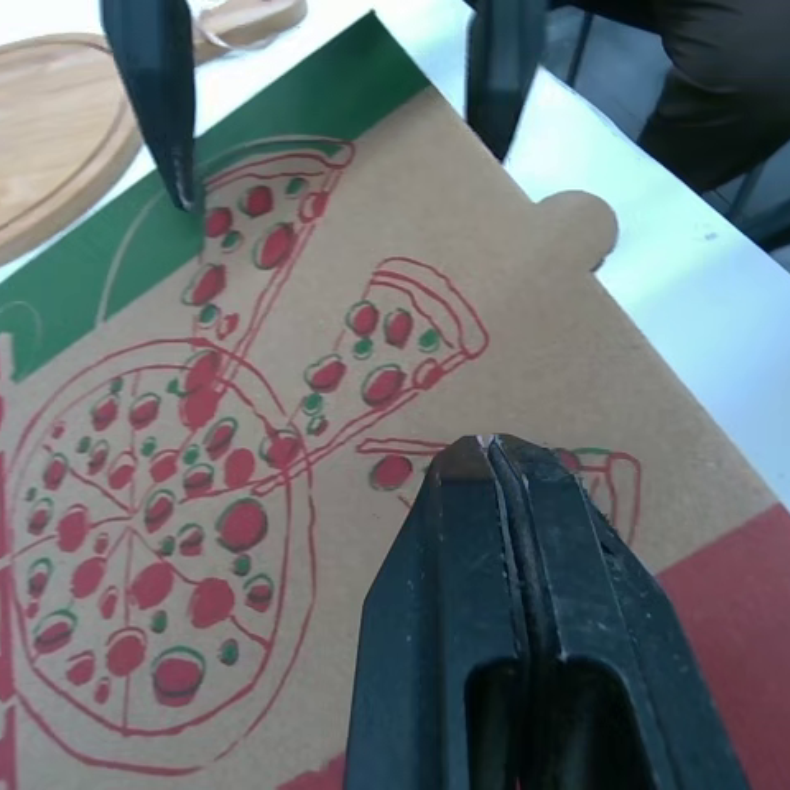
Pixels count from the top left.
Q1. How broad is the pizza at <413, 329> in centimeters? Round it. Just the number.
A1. 4

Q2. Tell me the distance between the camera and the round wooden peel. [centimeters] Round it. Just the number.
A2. 34

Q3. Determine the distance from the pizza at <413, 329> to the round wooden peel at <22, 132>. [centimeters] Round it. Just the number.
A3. 33

